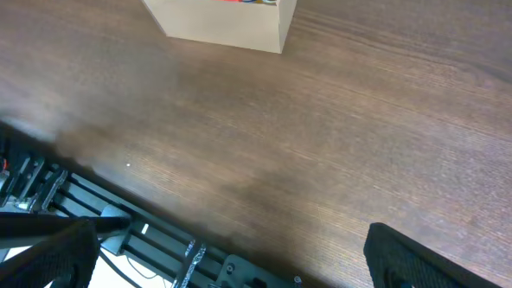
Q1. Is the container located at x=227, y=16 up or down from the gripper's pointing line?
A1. The gripper should go up.

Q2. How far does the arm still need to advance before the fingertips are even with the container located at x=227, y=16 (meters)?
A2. Something like 0.305 meters.

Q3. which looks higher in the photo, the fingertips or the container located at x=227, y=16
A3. In the photo, the container located at x=227, y=16 appears higher than the fingertips.

